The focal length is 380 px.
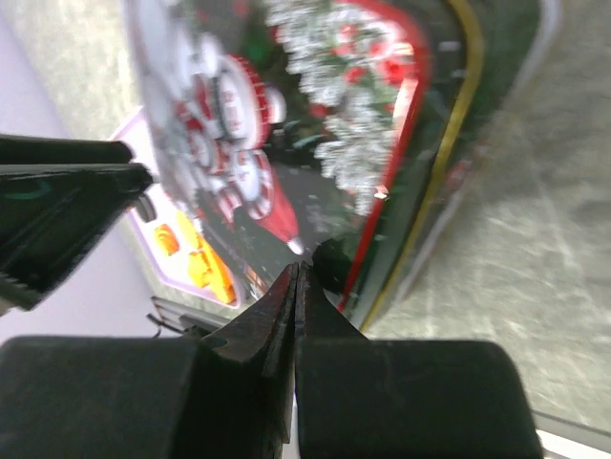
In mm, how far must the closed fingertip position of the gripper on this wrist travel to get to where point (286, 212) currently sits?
25

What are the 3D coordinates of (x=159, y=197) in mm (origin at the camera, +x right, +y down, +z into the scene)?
(-187, -36, 457)

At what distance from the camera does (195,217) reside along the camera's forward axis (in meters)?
0.226

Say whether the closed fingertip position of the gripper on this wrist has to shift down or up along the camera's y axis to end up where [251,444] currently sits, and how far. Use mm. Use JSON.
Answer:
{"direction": "down", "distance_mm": 17}

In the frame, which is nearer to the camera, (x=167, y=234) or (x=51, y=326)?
(x=167, y=234)

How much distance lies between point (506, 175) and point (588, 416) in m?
0.114

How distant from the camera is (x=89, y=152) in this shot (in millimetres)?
219

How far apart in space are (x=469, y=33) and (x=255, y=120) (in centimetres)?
7.5

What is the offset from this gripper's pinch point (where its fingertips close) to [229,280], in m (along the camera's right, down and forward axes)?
(-0.077, 0.034, 0.221)

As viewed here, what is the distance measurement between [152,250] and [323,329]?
57.3 centimetres

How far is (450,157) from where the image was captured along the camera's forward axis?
95 millimetres

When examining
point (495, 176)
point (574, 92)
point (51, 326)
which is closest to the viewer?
point (574, 92)

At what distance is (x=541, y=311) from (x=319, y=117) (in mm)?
127

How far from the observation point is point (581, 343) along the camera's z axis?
0.150 meters

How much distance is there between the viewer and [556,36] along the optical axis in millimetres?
113

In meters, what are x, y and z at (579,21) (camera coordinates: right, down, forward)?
(0.078, -0.060, 0.108)

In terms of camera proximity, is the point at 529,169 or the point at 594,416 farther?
the point at 594,416

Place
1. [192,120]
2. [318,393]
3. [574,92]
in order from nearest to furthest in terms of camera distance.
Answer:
[318,393]
[574,92]
[192,120]

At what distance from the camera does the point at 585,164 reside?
0.401ft

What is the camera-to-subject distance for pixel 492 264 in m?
0.164

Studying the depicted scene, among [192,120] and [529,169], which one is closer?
[529,169]

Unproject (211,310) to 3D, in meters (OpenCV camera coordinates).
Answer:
(-0.142, 0.116, 0.524)

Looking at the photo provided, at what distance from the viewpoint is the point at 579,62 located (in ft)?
0.366

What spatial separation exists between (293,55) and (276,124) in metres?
0.026

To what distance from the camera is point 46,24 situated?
0.501 metres

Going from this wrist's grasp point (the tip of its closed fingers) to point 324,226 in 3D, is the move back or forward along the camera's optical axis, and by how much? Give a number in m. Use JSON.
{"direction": "back", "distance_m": 0.023}

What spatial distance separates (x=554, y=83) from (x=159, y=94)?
16.6 cm
